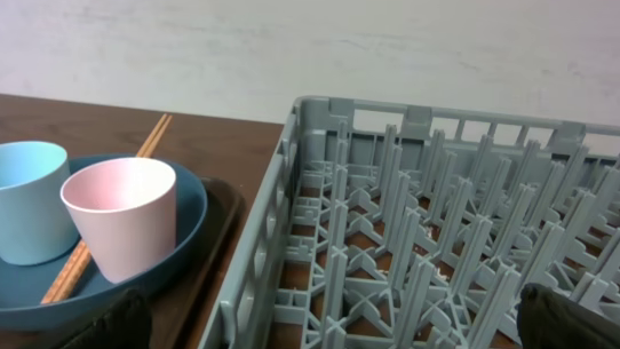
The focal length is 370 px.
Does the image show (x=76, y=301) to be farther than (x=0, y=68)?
No

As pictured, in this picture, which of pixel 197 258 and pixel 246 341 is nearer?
pixel 246 341

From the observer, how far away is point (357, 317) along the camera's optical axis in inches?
10.97

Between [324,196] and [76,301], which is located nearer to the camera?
[76,301]

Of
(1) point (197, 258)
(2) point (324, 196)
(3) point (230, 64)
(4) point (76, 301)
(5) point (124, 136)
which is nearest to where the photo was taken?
(4) point (76, 301)

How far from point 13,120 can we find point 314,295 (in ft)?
1.810

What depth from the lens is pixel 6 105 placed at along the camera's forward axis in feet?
2.034

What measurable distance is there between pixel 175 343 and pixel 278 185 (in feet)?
0.450

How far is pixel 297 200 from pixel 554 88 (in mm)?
438

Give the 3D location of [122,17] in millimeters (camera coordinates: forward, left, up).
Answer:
(575, 282, 237)

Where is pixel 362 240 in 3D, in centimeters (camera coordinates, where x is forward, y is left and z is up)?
(36.1, -5.1, -6.5)

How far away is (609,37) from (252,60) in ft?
1.698

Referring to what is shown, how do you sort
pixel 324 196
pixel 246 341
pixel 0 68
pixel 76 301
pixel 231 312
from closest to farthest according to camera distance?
pixel 231 312 → pixel 246 341 → pixel 76 301 → pixel 324 196 → pixel 0 68

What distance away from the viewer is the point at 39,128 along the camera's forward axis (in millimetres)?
553

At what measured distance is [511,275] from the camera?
8.51 inches

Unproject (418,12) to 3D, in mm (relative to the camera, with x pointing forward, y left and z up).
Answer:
(522, -154, 230)

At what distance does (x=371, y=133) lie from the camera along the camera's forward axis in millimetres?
458

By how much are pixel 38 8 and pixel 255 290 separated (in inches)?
24.16

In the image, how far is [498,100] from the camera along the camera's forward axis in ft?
1.854

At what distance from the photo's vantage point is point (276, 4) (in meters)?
0.540

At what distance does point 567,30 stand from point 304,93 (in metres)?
0.390

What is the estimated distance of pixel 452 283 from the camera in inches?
11.92

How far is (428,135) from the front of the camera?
0.448 metres
